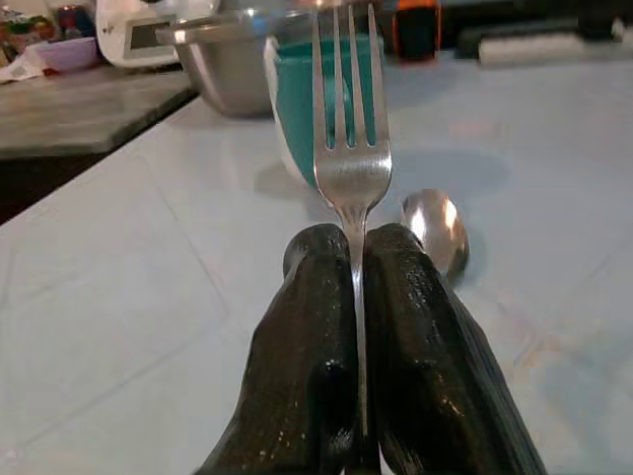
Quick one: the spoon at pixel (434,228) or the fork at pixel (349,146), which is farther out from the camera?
the spoon
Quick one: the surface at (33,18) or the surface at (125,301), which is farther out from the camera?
the surface at (33,18)
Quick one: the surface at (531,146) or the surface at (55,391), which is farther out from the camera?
the surface at (531,146)
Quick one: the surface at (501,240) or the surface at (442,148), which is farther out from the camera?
the surface at (442,148)
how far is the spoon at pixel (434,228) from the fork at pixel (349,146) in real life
10.7 centimetres
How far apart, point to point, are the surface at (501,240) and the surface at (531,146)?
14.0 centimetres
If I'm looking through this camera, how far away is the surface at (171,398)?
17.2 centimetres
